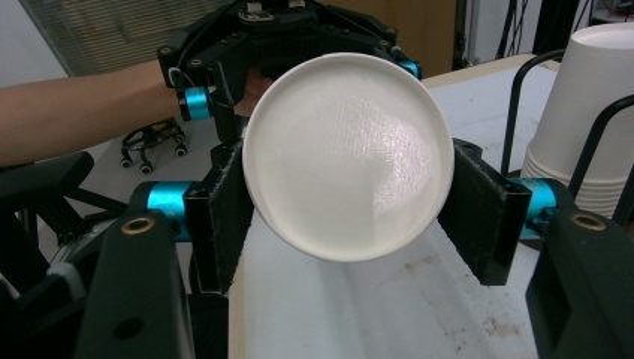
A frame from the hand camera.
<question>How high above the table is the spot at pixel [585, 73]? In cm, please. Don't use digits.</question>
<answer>Thirteen centimetres.</answer>
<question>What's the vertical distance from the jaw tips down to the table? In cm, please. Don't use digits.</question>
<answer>Sixteen centimetres.</answer>
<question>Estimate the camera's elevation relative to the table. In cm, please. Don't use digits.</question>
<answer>Twenty-three centimetres.</answer>
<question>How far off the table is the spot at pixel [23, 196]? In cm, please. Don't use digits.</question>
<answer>Five centimetres.</answer>
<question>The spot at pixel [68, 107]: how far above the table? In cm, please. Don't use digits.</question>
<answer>Fifteen centimetres.</answer>
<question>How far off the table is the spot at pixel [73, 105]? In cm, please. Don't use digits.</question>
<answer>Fifteen centimetres.</answer>
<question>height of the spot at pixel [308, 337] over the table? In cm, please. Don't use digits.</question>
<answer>Zero centimetres.</answer>
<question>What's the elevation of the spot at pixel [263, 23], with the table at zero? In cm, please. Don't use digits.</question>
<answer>Twenty centimetres.</answer>
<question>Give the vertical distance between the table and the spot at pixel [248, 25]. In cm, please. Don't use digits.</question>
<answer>Twenty centimetres.</answer>
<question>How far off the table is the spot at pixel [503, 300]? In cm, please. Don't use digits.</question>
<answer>Zero centimetres.</answer>
